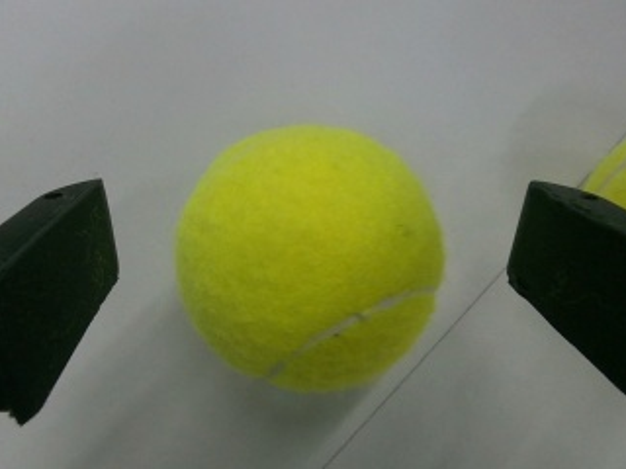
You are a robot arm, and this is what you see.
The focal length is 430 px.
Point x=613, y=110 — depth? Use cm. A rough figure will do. 17 cm
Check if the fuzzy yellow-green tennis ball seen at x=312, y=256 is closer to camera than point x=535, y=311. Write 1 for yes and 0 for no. 1
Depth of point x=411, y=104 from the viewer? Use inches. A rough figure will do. 6 in
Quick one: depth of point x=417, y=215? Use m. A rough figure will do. 0.09 m
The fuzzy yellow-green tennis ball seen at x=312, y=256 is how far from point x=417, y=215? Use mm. 25 mm
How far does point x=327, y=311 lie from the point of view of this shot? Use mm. 80 mm
